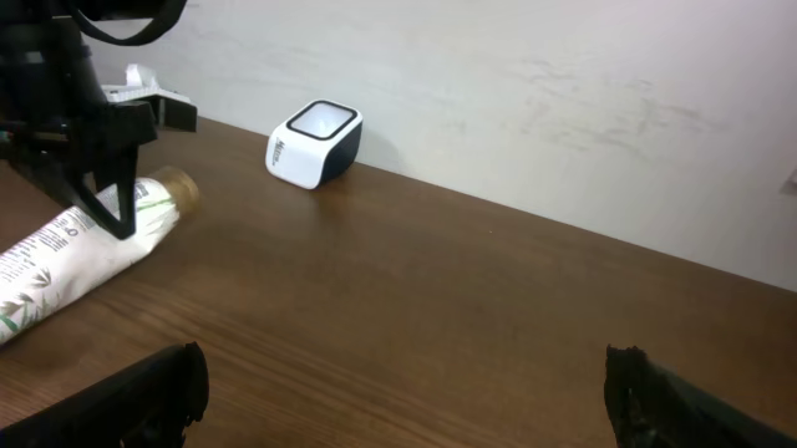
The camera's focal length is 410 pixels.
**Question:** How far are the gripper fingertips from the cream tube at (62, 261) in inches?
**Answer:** 11.7 inches.

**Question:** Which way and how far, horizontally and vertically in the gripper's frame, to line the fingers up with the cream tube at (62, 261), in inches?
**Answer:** 9.2 inches left, then 2.8 inches down.

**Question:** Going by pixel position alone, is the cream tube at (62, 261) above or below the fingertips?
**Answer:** Above.

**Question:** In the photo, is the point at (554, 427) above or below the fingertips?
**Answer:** Below.

